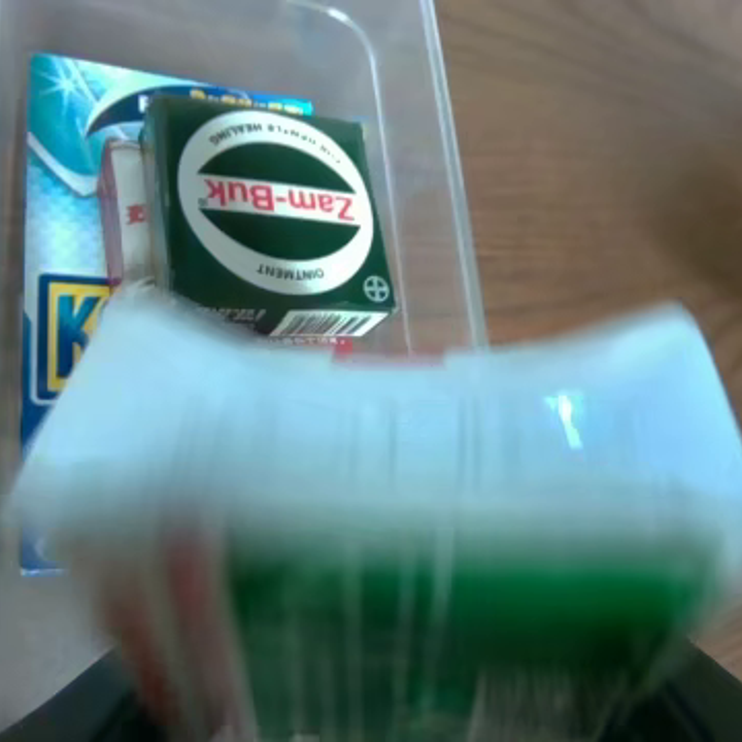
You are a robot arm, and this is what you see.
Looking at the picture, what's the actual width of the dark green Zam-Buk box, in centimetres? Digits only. 6.1
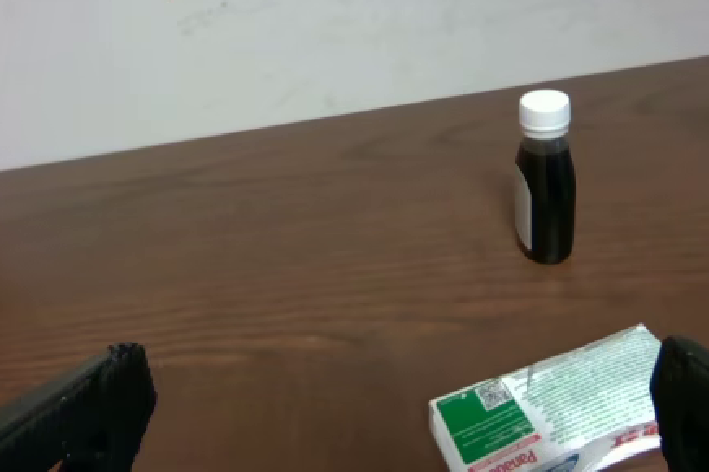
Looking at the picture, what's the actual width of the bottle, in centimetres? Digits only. 3.5
